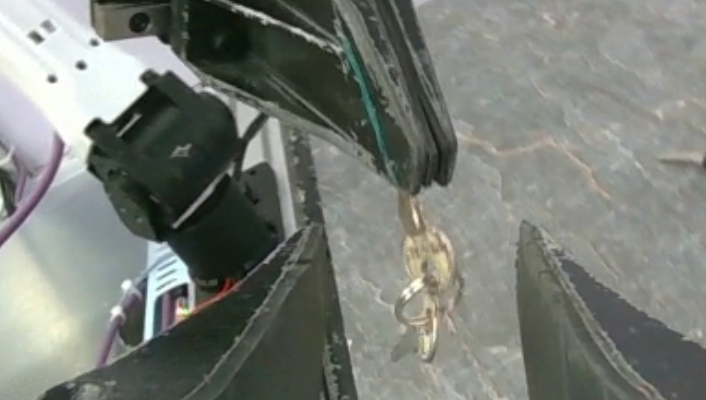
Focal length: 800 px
camera-to-surface at (600, 244) distance:
18 inches
est. distance the surface at (644, 362) to the surface at (286, 257):
2 inches
depth to the surface at (489, 209):
20 inches
the surface at (74, 96) depth:
19 inches
the surface at (703, 80) or the surface at (286, 257) in front:
The surface at (286, 257)
